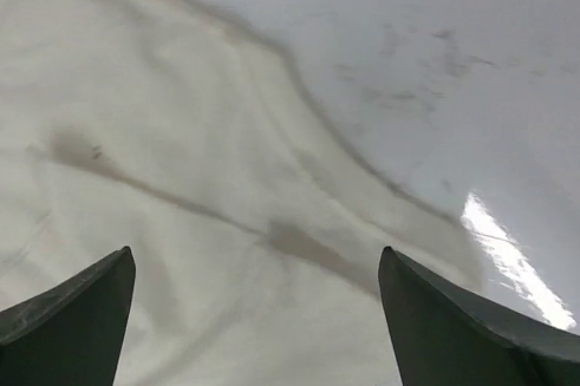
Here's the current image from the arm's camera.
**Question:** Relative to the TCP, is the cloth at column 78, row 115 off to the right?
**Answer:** no

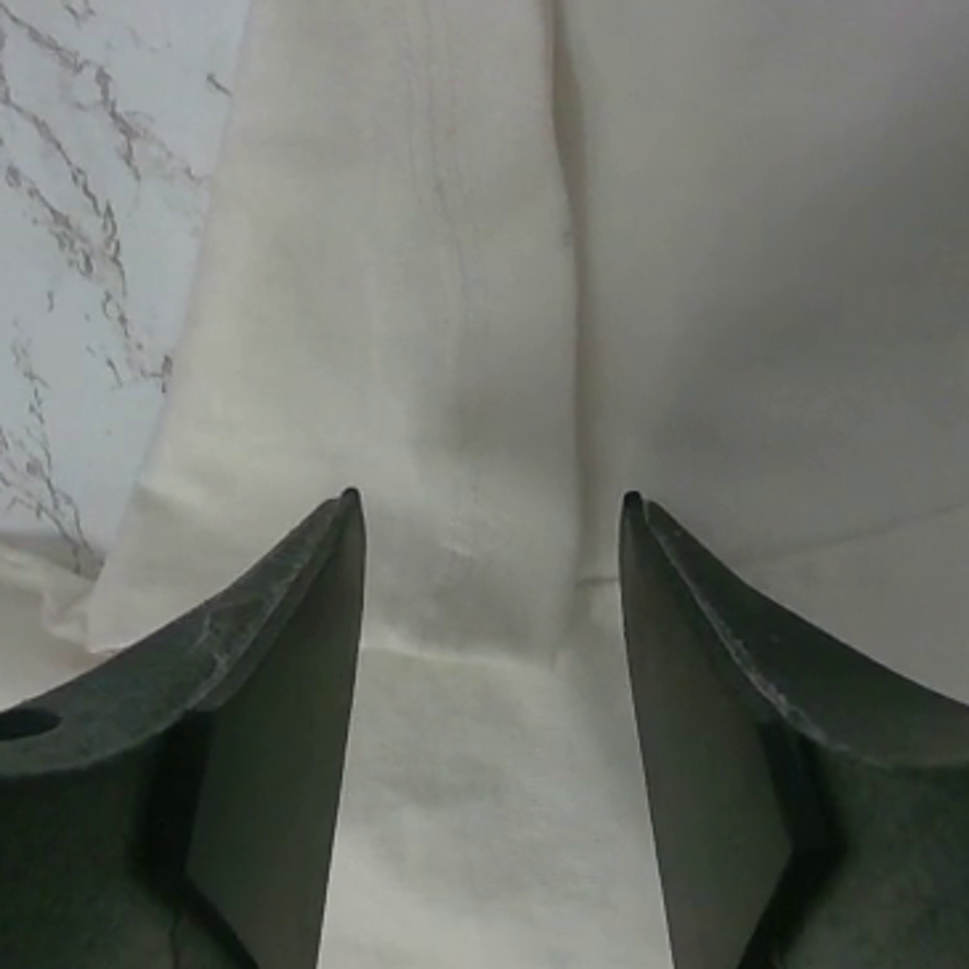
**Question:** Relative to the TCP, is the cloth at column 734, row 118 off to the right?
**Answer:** yes

